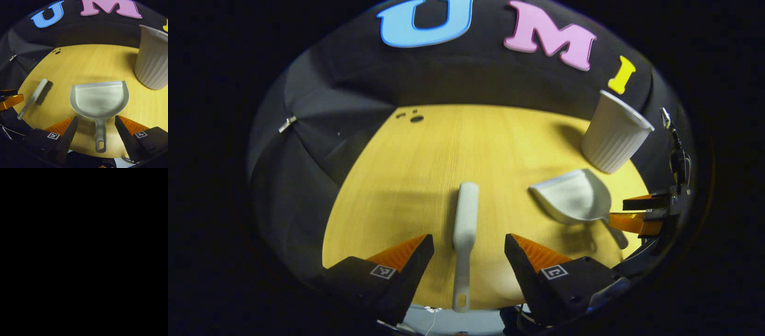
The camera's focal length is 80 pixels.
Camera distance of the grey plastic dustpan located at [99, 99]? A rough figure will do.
218 millimetres
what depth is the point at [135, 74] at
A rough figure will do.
236 millimetres
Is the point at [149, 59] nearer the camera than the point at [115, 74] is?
Yes
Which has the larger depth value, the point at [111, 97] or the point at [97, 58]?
The point at [97, 58]
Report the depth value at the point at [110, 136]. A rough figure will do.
145 millimetres
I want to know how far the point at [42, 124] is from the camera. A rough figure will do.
206 millimetres
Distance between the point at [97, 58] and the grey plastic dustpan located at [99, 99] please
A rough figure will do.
234 millimetres
